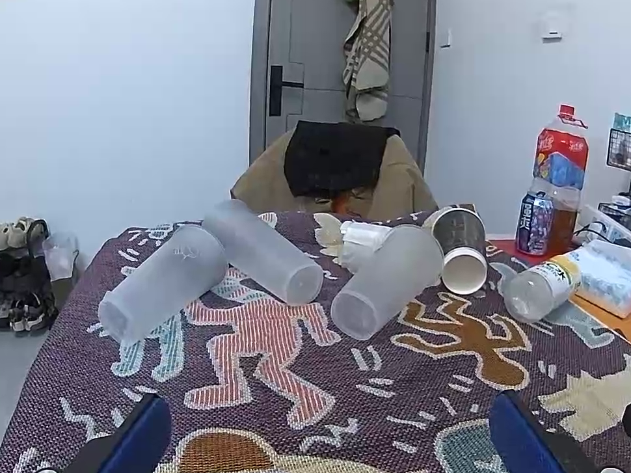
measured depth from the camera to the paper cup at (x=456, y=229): 0.552 m
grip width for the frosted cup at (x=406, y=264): 0.064 m
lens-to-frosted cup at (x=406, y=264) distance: 0.456 m
